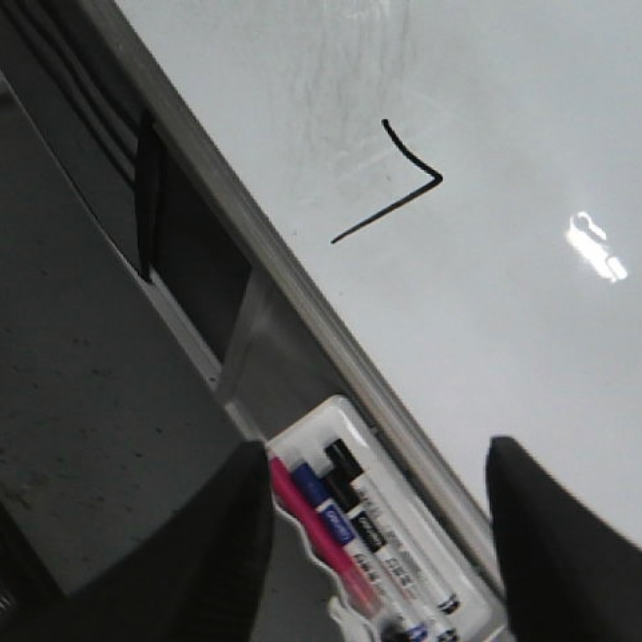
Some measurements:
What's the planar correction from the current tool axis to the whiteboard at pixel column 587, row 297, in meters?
0.095 meters right, then 0.032 meters down
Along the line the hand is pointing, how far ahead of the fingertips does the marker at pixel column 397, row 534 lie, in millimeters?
about 287 millimeters
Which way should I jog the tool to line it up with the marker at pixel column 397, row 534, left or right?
right
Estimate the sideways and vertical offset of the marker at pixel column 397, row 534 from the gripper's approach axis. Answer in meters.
0.012 meters right, then 0.249 meters down
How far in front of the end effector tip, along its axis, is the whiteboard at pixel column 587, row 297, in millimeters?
about 186 millimeters
